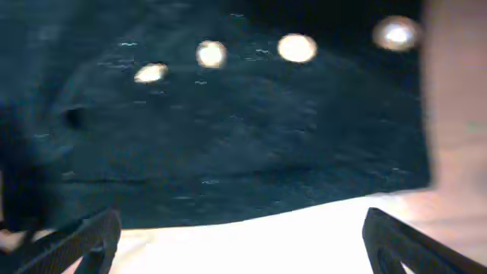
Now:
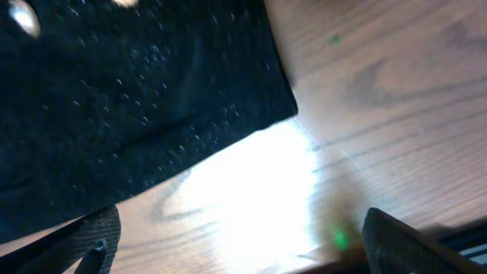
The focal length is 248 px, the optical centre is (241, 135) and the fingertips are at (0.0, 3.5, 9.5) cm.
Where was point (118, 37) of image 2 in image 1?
[275, 82]
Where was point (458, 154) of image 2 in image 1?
out of view
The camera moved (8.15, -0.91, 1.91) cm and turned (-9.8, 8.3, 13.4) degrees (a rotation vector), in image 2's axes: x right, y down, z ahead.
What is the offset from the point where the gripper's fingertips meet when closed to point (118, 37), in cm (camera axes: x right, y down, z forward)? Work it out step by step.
Match in image 1: (275, 82)
Lens distortion: small
Without the rotation = (275, 82) rotated by (9.8, -8.3, -13.4) degrees = (221, 34)
Parallax in x = 221 - 118 = 103 px
Pixels from centre = 221 - 241 = -20 px
Depth = (focal length * move right - pixels from centre * move ahead) / parallax = (248 * 8.15 - (-20) * 1.91) / 103 = (2021.2 - (-38.2)) / 103 = 2059.4 / 103 = 20.0 cm
Right of the camera = (x - centre x) * depth / focal length = (118 - 241) * 20.0 / 248 = -9.9 cm
Down from the camera = (y - centre y) * depth / focal length = (37 - 135) * 20.0 / 248 = -7.9 cm
Offset = (right, down, depth) - fingertips = (-9.9, -7.9, 20.0) - (0.0, 3.5, 9.5) = (-9.9, -11.4, 10.5) cm
Between the fingers? no
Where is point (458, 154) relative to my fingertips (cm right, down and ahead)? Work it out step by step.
Match in image 1: out of view, so can't triangulate
Estimated depth: about 22.0 cm
Right of the camera: about 19.6 cm
Down from the camera: about 1.6 cm
Offset = (right, down, depth) - fingertips = (19.6, 1.6, 22.0) - (0.0, 3.5, 9.5) = (19.6, -1.9, 12.5) cm
Between the fingers? no
